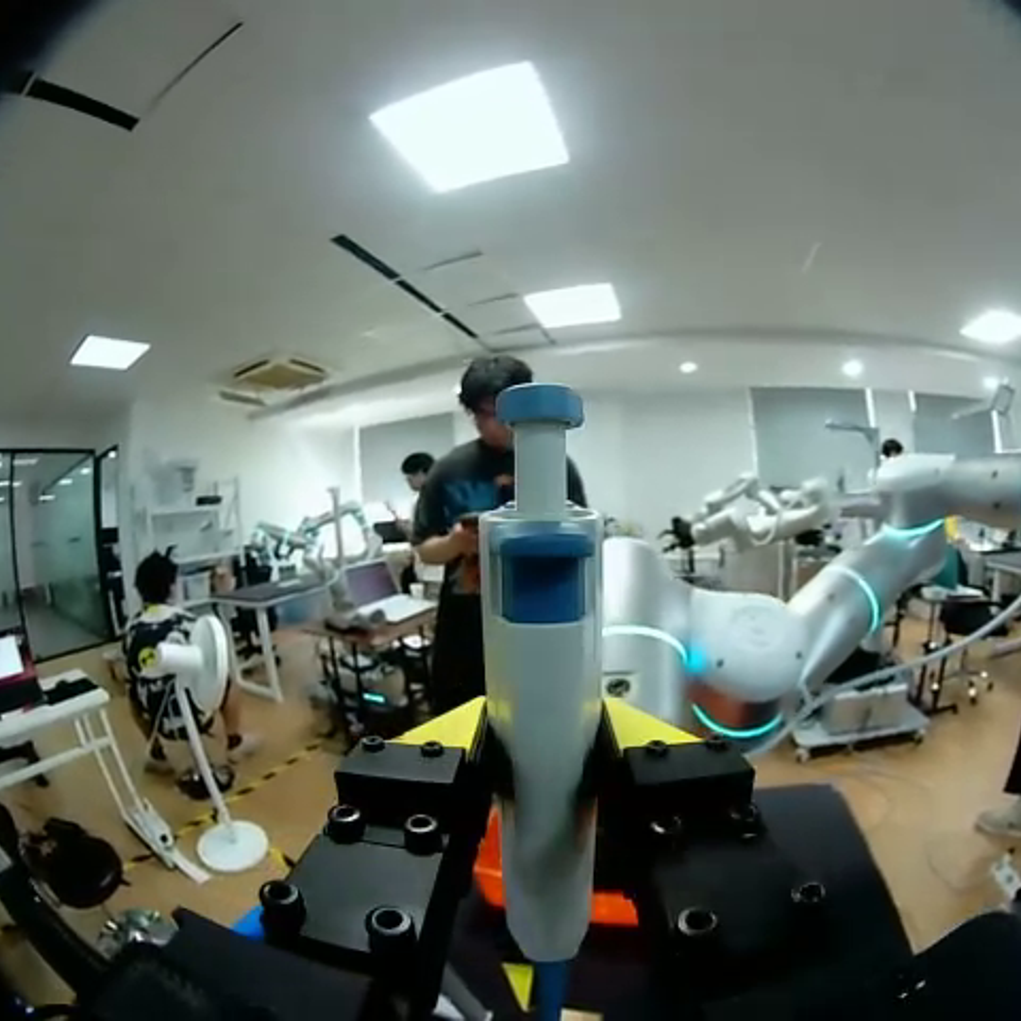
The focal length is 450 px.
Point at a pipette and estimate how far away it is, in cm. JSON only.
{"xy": [541, 641], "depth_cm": 9.1}
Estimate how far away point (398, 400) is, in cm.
486.5
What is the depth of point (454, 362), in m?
3.919
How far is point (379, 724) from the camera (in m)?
2.248
